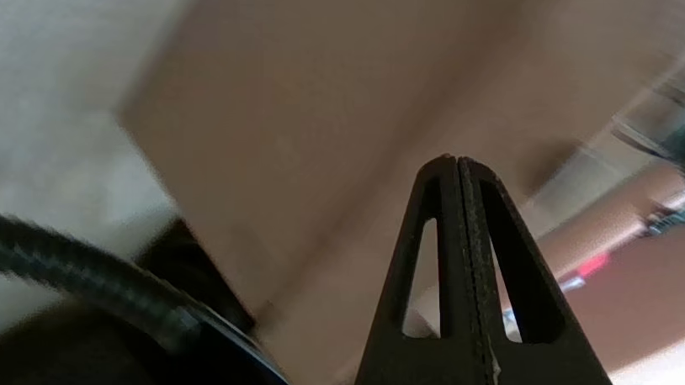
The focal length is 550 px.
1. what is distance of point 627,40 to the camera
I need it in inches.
4.9 inches.
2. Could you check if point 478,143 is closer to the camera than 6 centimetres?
No.
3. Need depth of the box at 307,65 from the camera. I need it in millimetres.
192 millimetres.
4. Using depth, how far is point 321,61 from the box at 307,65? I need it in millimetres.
6 millimetres.
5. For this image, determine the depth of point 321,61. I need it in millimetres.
188 millimetres.
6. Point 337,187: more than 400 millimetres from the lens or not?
No.
